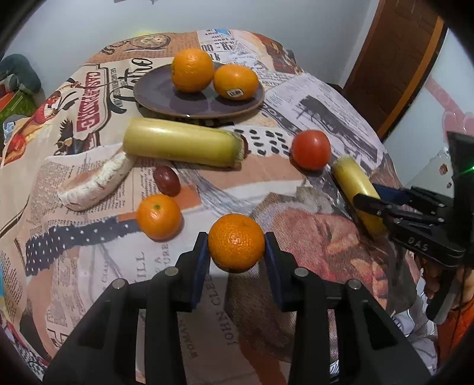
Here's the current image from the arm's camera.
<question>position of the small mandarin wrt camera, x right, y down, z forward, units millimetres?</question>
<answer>(-1, 31, 98)</answer>
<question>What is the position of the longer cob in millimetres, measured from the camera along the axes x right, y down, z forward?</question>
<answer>(-45, -41, 146)</answer>
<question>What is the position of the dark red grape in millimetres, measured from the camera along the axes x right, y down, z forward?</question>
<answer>(-58, -9, 144)</answer>
